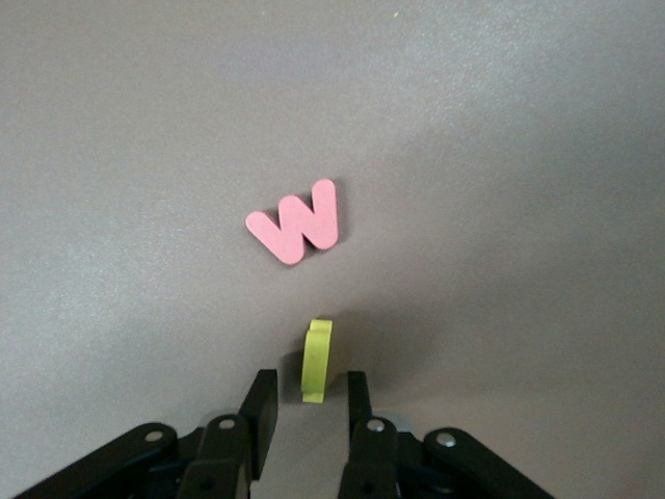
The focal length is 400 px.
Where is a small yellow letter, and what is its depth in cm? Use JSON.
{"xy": [317, 360], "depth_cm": 14.6}
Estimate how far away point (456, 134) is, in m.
0.149
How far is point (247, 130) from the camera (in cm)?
15.3
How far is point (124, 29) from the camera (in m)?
0.151
